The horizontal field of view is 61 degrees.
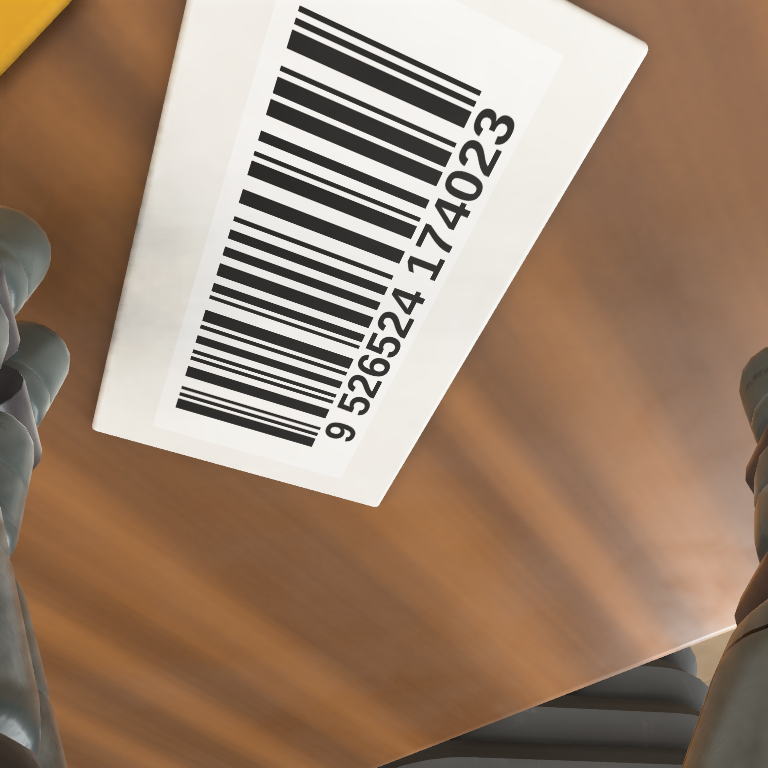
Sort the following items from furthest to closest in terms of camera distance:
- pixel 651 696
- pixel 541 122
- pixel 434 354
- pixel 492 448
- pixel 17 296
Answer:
pixel 651 696 > pixel 492 448 > pixel 434 354 > pixel 541 122 > pixel 17 296

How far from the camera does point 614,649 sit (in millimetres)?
240

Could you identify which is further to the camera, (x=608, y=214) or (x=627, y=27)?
(x=608, y=214)

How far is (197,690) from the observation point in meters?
0.246

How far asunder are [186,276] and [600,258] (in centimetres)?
9.2

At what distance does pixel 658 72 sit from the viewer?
126 mm

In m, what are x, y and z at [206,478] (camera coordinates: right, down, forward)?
(-0.049, 0.026, 0.183)

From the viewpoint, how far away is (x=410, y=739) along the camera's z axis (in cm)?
27.3

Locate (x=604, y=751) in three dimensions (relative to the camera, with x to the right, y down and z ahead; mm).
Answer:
(147, 245, 438)

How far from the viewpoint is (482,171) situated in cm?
13.3

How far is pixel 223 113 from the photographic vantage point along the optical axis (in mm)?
124

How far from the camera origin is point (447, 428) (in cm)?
17.6

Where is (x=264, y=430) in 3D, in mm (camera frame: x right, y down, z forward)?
(-31, 12, 170)

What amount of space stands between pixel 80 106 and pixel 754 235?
143 mm

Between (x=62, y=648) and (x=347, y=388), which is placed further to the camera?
(x=62, y=648)

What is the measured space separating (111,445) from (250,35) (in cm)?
10.9

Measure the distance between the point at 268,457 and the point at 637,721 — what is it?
1.335 feet

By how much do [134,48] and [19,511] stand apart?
84 millimetres

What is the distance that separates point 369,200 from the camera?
13.5 cm

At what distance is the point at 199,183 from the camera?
13.2 centimetres

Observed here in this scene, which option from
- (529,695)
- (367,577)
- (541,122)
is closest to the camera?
(541,122)

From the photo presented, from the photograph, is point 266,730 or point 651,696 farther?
point 651,696

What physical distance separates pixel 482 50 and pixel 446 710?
0.237 meters
